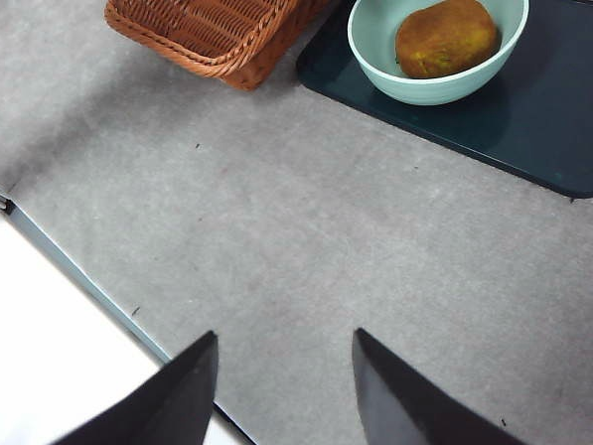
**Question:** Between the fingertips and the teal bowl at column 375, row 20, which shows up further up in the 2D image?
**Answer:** In the 2D image, the teal bowl at column 375, row 20 appears further up.

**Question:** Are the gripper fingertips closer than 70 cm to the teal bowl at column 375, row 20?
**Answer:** yes

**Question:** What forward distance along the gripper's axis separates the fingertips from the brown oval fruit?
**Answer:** The brown oval fruit is 24.3 cm ahead.

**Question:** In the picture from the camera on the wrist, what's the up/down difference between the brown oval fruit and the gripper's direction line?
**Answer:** I'd say 8.9 cm up.

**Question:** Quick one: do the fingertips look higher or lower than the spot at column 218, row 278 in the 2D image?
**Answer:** In the 2D image, the fingertips appear lower than the spot at column 218, row 278.

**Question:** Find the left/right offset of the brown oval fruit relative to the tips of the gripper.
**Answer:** Just about 11.6 cm to the right.

